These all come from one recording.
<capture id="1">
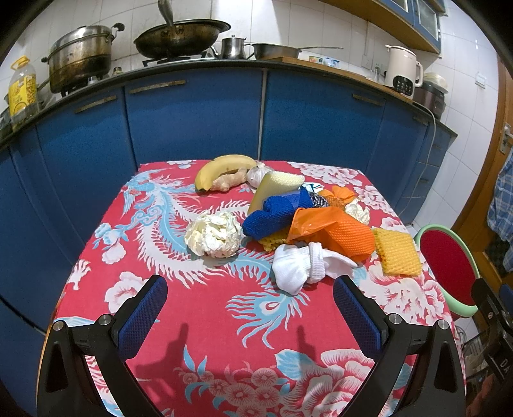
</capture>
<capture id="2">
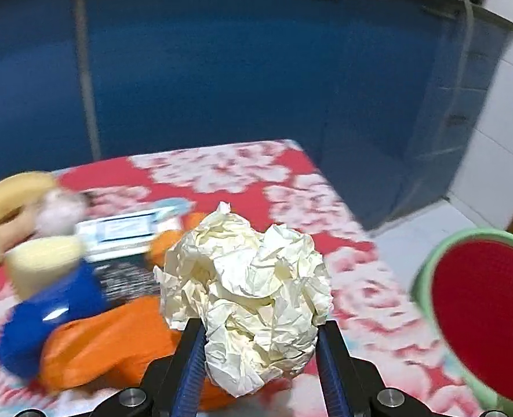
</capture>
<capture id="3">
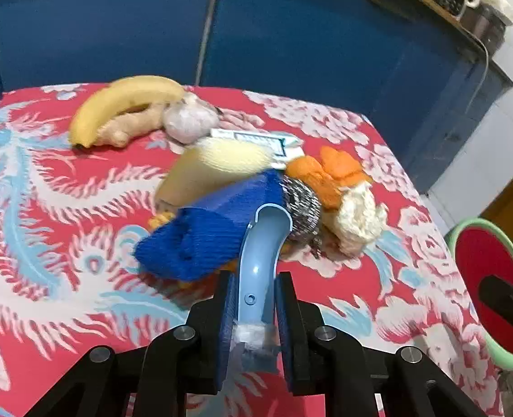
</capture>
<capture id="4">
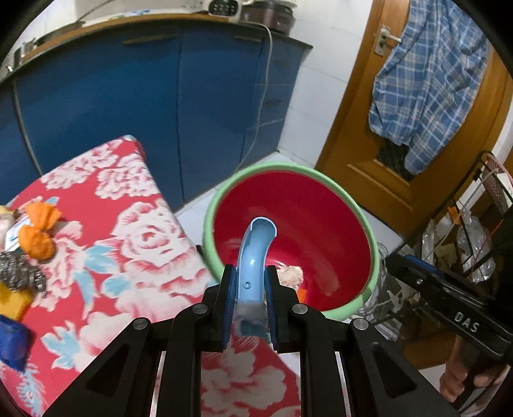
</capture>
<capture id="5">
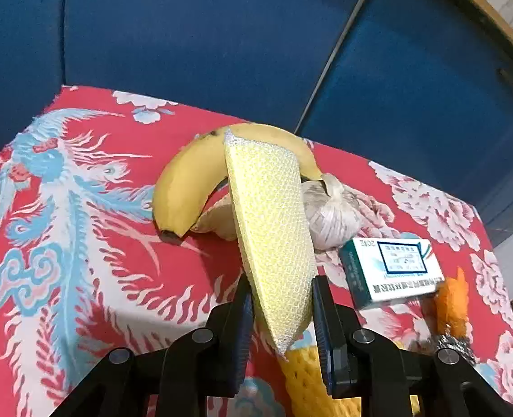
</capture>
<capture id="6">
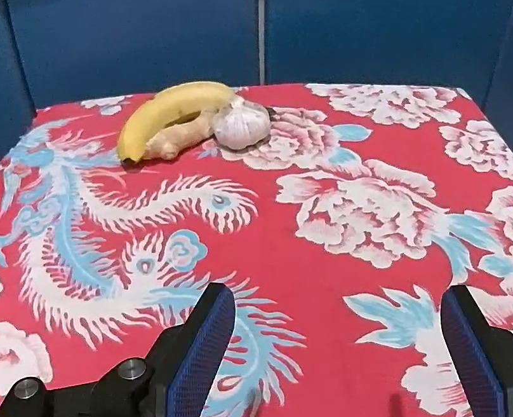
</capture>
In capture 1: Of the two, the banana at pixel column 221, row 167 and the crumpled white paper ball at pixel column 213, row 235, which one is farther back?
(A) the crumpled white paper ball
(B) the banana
B
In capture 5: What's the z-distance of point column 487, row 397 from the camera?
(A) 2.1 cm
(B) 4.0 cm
B
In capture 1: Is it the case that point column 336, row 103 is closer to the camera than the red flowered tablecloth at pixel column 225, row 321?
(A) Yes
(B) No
B
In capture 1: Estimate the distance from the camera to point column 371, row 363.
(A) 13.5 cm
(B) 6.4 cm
A
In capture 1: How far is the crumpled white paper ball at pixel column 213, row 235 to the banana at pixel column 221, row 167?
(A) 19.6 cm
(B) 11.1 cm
A
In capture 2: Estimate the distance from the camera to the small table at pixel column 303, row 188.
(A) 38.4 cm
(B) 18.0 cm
A
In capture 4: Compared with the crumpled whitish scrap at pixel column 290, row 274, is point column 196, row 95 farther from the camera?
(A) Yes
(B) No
A
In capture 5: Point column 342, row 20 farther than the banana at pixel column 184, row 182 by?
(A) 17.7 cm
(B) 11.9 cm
B
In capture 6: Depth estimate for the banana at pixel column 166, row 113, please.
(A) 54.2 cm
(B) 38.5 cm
B
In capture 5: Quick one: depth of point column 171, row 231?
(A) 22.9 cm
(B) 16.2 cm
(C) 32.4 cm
B
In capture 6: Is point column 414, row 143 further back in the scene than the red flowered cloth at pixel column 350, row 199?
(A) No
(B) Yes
B
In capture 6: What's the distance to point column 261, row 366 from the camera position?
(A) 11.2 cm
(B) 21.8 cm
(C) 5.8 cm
B
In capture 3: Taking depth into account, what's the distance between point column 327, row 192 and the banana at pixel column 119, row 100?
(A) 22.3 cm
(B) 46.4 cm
A
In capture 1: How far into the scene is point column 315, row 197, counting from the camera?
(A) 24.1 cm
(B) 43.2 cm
A
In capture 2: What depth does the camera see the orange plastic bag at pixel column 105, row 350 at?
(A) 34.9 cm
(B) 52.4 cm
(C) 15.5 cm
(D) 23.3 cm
C
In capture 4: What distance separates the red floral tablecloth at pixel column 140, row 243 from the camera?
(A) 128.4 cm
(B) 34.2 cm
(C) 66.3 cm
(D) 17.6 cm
D
